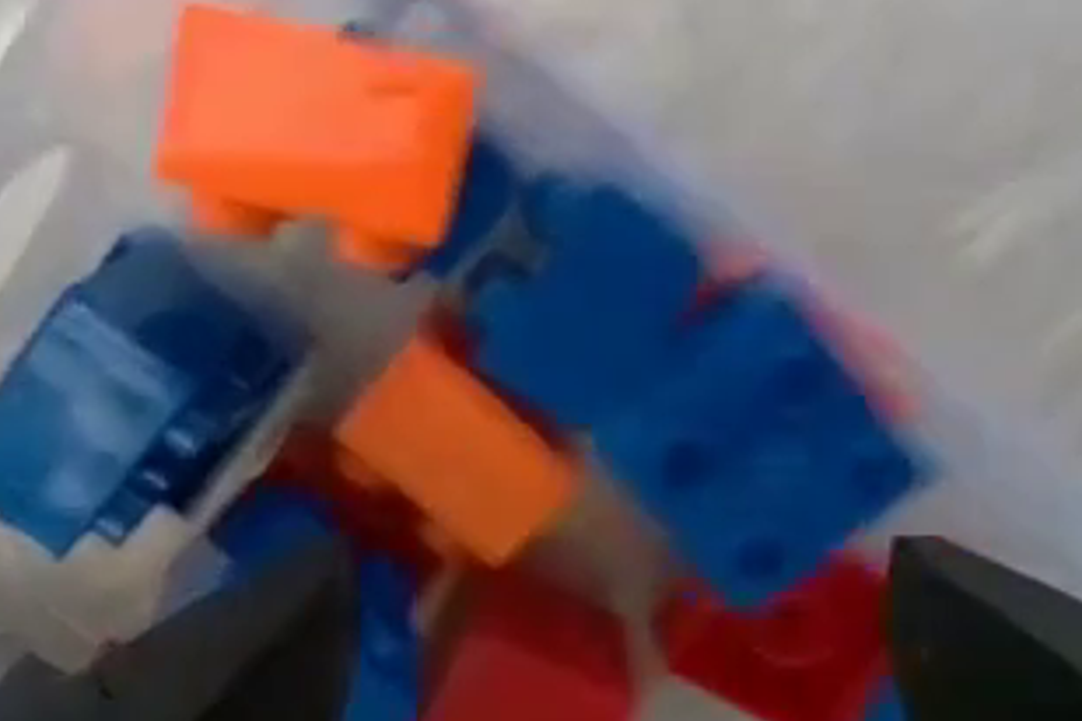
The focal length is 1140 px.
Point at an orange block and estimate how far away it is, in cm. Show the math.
Pixel: (313, 120)
Edge pixels: (167, 106), (461, 173)
Span in the image = sqrt((461 - 167)^2 + (173 - 106)^2) = 302 px
Real span: about 3.2 cm
Depth = focal length * real span / span in the image = 1140 * 3.2 / 302 = 12.1 cm
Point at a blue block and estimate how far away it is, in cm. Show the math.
Pixel: (758, 456)
Edge pixels: (671, 351), (833, 548)
Span in the image = sqrt((833 - 671)^2 + (548 - 351)^2) = 255 px
Real span: about 3.5 cm
Depth = focal length * real span / span in the image = 1140 * 3.5 / 255 = 15.6 cm
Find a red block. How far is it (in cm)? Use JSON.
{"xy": [530, 701], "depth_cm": 17.1}
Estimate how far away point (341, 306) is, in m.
0.19
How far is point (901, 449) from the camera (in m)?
0.15
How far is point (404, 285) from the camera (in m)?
0.19
